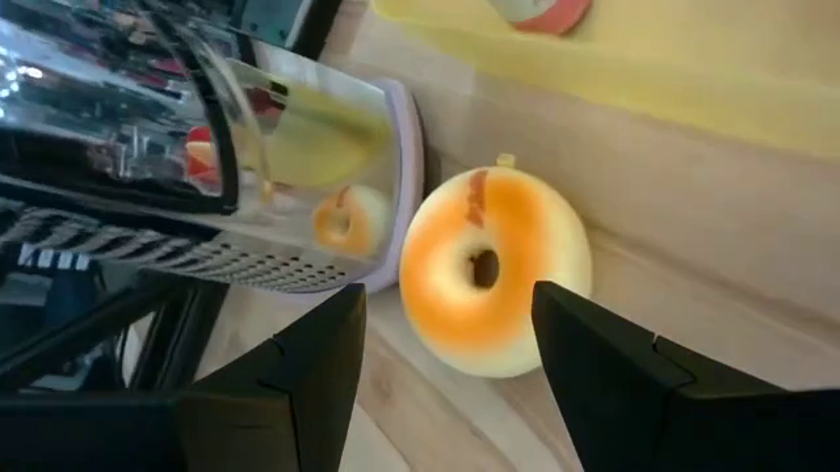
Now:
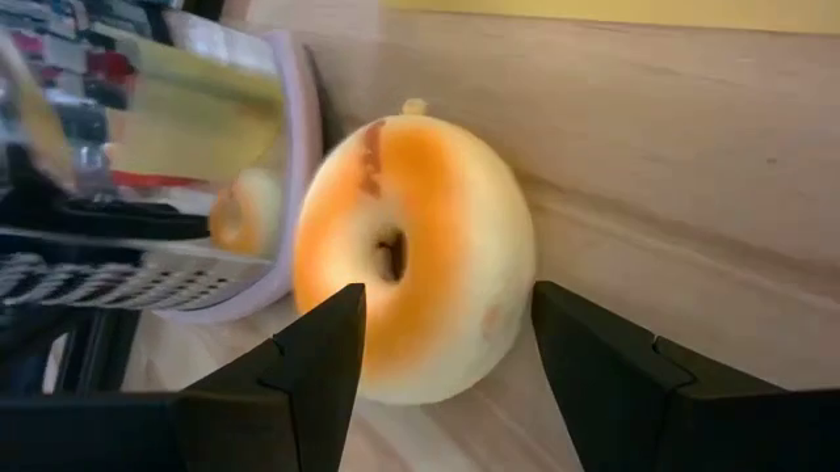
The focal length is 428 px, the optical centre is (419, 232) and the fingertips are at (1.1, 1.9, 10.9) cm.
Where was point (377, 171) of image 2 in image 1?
[481, 207]
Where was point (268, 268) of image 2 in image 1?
[371, 265]
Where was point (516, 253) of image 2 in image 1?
[581, 278]
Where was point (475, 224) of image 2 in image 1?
[555, 255]
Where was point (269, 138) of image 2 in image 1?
[364, 158]
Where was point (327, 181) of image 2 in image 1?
[438, 210]
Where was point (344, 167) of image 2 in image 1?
[453, 201]
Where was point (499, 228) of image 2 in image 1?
[571, 260]
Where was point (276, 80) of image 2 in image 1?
[387, 118]
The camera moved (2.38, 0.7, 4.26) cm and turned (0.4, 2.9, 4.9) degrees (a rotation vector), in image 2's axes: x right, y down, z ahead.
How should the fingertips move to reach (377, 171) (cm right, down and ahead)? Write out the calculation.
Same point in image 1: (481, 207)
Lens distortion: small
Corrected for the turn = (481, 207) rotated by (-0.4, -2.9, -4.9) degrees = (457, 206)
Parallax in x = 457 − 377 = 80 px
Pixels from centre = 457 − 419 = 38 px
Depth = (focal length × move right − pixels from centre × move ahead) ÷ parallax = (428 × 2.38 − 38 × 4.26) ÷ 80 = (1018.64 − 161.88) ÷ 80 = 856.76 ÷ 80 = 10.7 cm
Right of the camera = (x − centre x) × depth ÷ focal length = (377 − 419) × 10.7 ÷ 428 = -1.1 cm
Down from the camera = (y − centre y) × depth ÷ focal length = (171 − 232) × 10.7 ÷ 428 = -1.5 cm
From the fingertips = (right, down, depth) − fingertips = (-1.1, -1.5, 10.7) − (1.1, 1.9, 10.9) = (-2.2, -3.4, -0.2) cm
Between the fingers? no
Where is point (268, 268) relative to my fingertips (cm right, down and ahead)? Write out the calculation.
Same point in image 1: (371, 265)
Lens distortion: small
Corrected for the turn = (371, 265) rotated by (-0.4, -2.9, -4.9) degrees = (352, 273)
Parallax in x = 352 − 268 = 84 px
Pixels from centre = 352 − 419 = -67 px
Depth = (focal length × move right − pixels from centre × move ahead) ÷ parallax = (428 × 2.38 − (-67) × 4.26) ÷ 84 = (1018.64 − (-285.42)) ÷ 84 = 1304.06 ÷ 84 = 15.5 cm
Right of the camera = (x − centre x) × depth ÷ focal length = (268 − 419) × 15.5 ÷ 428 = -5.5 cm
Down from the camera = (y − centre y) × depth ÷ focal length = (268 − 232) × 15.5 ÷ 428 = 1.3 cm
From the fingertips = (right, down, depth) − fingertips = (-5.5, 1.3, 15.5) − (1.1, 1.9, 10.9) = (-6.6, -0.6, 4.6) cm
Between the fingers? no
